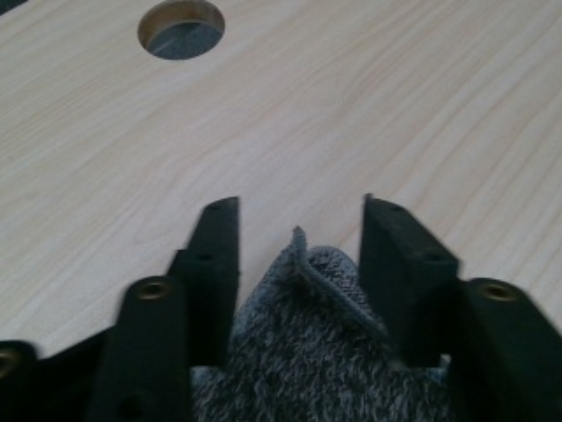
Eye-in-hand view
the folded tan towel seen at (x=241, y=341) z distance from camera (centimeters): no folded tan towel in this image
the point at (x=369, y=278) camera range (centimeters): 10.2
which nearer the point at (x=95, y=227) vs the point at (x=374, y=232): point at (x=374, y=232)
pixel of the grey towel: (x=318, y=350)
